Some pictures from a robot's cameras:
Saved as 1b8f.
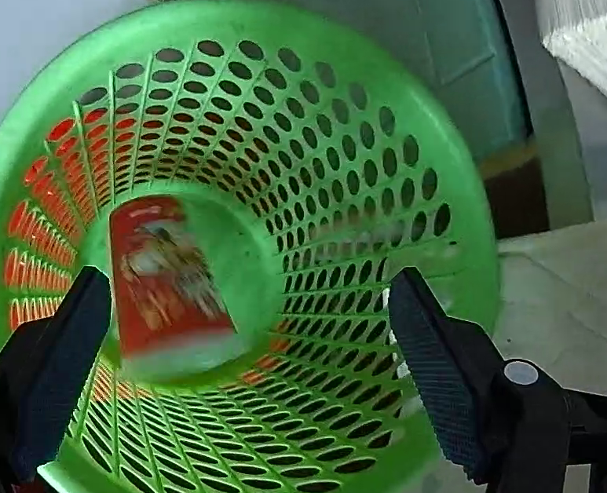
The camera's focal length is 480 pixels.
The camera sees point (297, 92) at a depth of twenty-eight centimetres.
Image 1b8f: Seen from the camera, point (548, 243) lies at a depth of twenty-four centimetres.
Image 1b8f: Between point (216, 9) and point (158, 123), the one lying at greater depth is point (158, 123).
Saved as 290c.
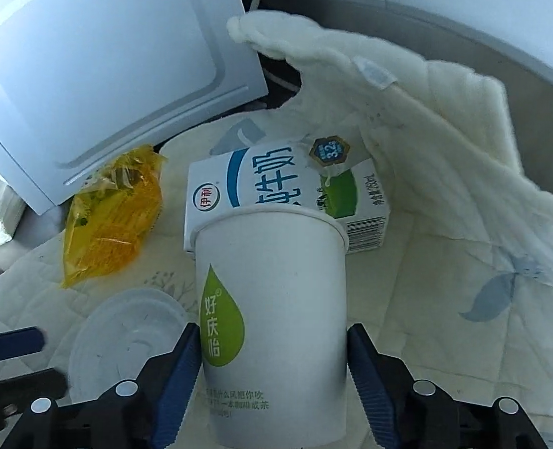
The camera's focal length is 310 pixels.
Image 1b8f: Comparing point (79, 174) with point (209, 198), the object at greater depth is point (209, 198).
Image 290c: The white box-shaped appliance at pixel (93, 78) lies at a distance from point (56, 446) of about twenty-nine centimetres.
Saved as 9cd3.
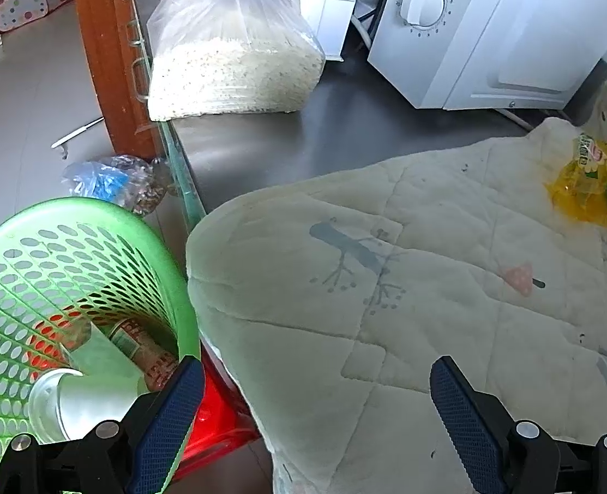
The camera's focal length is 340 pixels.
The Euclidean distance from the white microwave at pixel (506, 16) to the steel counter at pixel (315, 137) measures seventeen centimetres.
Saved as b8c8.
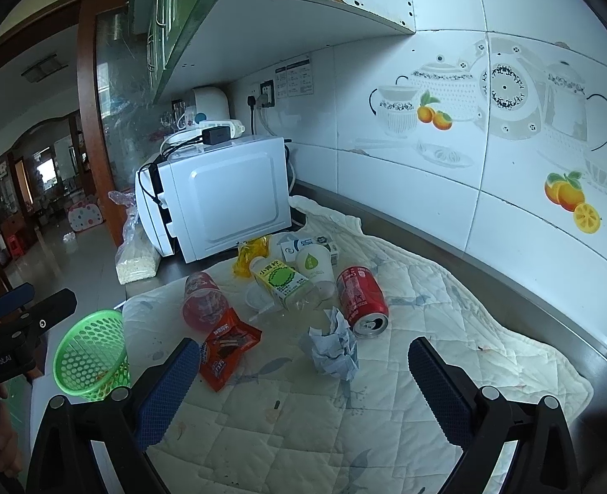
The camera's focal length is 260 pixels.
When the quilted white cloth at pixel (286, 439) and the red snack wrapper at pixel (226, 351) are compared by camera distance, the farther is the red snack wrapper.
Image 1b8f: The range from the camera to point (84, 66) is eighteen centimetres.
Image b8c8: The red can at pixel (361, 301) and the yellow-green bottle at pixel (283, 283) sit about twelve centimetres from each other.
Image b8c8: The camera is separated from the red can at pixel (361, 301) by thirty-six centimetres.
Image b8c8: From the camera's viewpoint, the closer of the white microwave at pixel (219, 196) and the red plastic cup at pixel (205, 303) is the red plastic cup.
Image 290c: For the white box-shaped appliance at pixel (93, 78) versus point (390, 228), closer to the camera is point (390, 228).
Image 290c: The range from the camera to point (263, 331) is nine centimetres.
